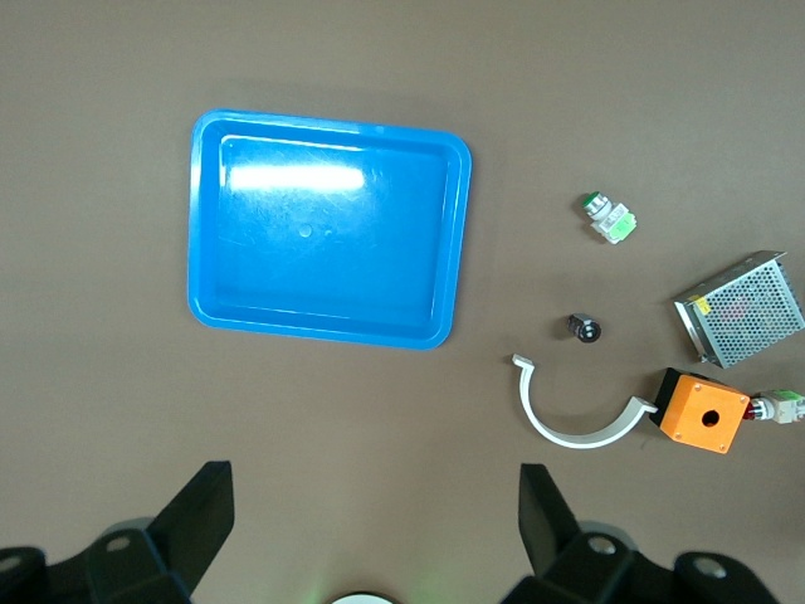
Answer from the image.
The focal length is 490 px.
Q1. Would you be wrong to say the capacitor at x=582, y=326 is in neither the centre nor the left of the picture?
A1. No.

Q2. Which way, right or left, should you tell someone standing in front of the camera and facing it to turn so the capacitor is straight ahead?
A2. Left.

